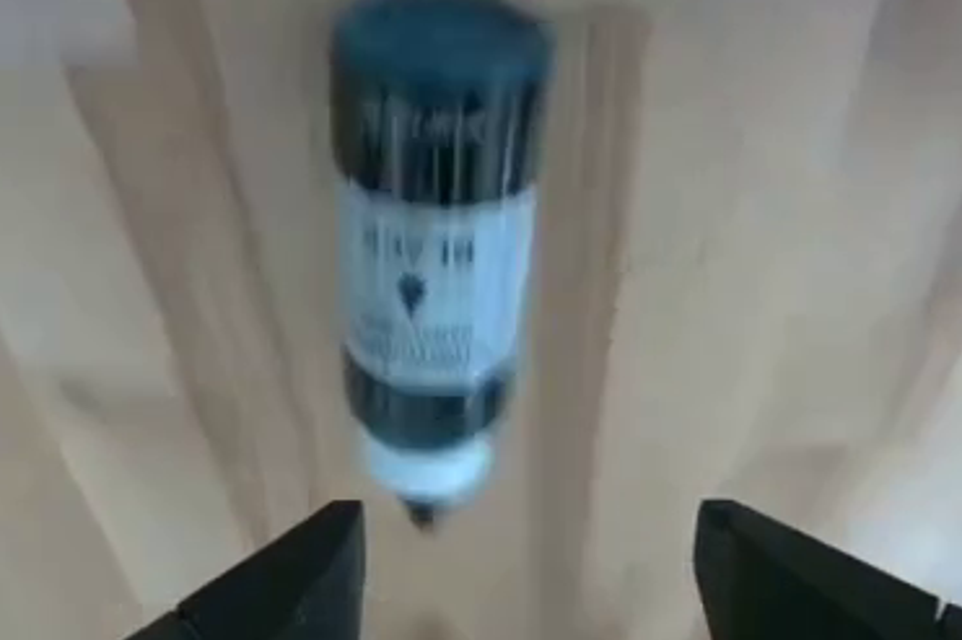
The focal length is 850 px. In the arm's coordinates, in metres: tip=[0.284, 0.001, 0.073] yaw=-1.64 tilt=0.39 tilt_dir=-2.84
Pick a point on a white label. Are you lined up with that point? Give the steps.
White label: at (434, 278)
Spot straight below the gripper: (489, 314)
Offset right in the picture ~ -0.010 m
Offset up in the picture ~ 0.008 m
Picture right, in the arm's axes = (cos(yaw), sin(yaw)) = (cos(-1.64), sin(-1.64)) = (-0.069, -0.998)
Picture up, in the arm's axes = (-sin(yaw), cos(yaw)) = (0.998, -0.069)
Move = offset right * picture right + offset up * picture up = -0.010 * (-0.069, -0.998) + 0.008 * (0.998, -0.069) = (0.009, 0.009) m
Goal = tip + move = (0.284, 0.001) + (0.009, 0.009) = (0.293, 0.010) m
Distance to move = sqrt(0.009**2 + 0.009**2) = 0.013 m
Lined up (within 0.02 m)? 0.013 < 0.02, so yes
